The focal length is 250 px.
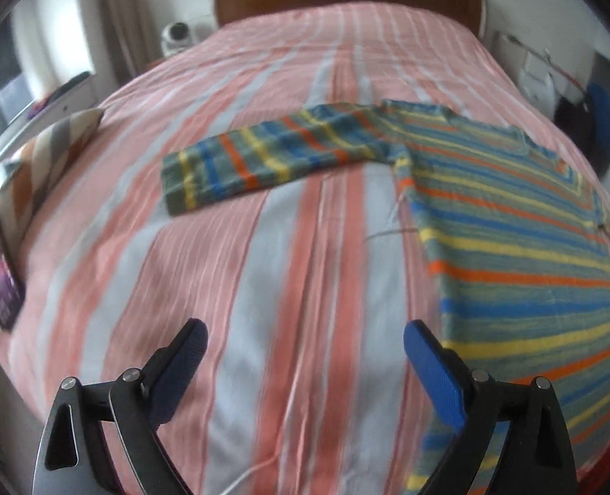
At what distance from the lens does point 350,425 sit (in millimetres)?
107

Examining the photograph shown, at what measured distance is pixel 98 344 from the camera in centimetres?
12.3

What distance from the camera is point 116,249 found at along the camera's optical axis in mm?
169

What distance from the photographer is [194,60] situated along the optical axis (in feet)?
1.868

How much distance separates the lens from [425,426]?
0.102 meters

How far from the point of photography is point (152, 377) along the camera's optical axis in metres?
0.062

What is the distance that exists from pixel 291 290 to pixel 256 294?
0.022 meters

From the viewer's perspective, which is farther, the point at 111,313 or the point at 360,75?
the point at 360,75

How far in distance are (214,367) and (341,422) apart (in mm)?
76

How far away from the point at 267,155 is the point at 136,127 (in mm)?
265

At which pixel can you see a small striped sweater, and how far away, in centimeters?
[512,209], 19.0 centimeters

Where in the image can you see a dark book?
(1, 275)

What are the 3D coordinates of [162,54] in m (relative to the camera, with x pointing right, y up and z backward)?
(-1.134, 1.537, -1.318)

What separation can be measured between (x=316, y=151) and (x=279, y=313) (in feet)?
0.515

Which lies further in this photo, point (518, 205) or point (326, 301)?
point (518, 205)

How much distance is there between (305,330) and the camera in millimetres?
138

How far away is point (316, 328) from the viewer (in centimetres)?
13.8

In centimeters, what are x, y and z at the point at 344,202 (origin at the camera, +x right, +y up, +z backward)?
(3.1, 3.5, -19.3)

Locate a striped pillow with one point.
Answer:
[40,156]

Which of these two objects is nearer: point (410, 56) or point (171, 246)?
point (171, 246)
